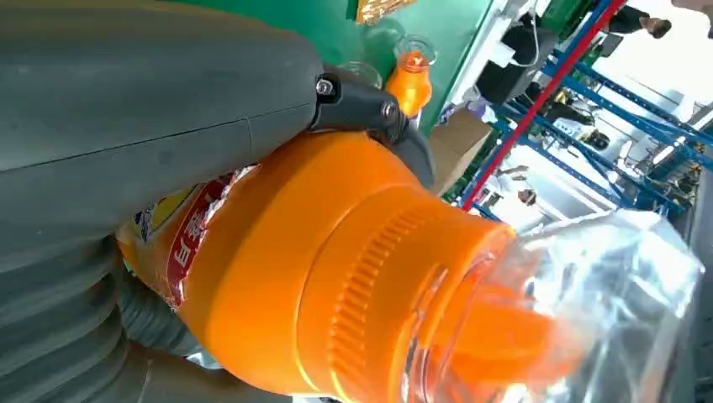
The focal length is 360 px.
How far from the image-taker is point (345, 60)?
452mm

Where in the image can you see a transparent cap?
[580,311]

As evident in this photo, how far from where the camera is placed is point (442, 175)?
38.34 inches
